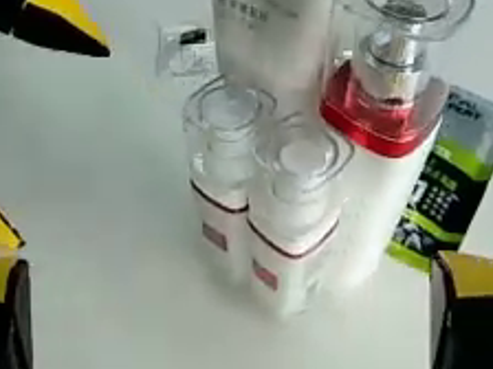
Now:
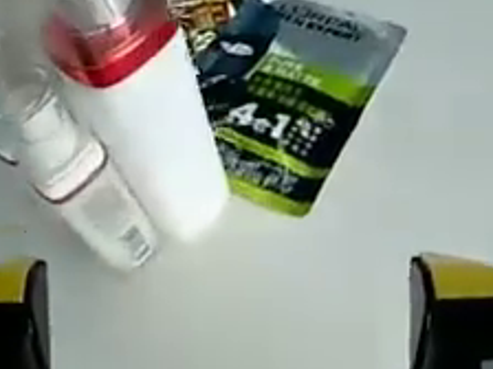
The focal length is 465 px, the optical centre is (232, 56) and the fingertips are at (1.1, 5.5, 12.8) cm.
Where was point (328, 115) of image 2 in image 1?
[457, 186]
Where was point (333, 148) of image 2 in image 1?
[464, 217]
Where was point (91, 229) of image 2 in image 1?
[298, 280]
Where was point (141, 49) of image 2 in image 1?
[426, 127]
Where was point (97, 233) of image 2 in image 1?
[299, 284]
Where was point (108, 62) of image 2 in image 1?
[404, 137]
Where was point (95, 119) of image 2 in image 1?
[366, 185]
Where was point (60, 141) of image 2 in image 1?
[324, 202]
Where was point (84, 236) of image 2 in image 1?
[286, 285]
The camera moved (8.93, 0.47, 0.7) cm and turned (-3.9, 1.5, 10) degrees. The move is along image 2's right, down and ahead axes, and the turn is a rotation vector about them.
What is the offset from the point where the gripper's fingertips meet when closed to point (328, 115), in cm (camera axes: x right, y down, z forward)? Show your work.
Same point in image 1: (457, 186)
Lens distortion: too large to triangulate
Depth by eye ≈ 25.6 cm
Right of the camera = (x - centre x) · depth / focal length = (328 - 232) · 25.6 / 465 = 5.3 cm
Down from the camera = (y - centre y) · depth / focal length = (115 - 56) · 25.6 / 465 = 3.2 cm
Offset = (right, down, depth) - fingertips = (5.3, 3.2, 25.6) - (1.1, 5.5, 12.8) = (4.2, -2.3, 12.8) cm
Between the fingers? no
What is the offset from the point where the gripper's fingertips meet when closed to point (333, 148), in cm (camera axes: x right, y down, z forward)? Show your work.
Same point in image 1: (464, 217)
Lens distortion: too large to triangulate
Depth by eye ≈ 24.1 cm
Right of the camera ≈ 5.4 cm
Down from the camera ≈ 4.9 cm
Offset = (right, down, depth) - fingertips = (5.4, 4.9, 24.1) - (1.1, 5.5, 12.8) = (4.3, -0.6, 11.3) cm
Between the fingers? no
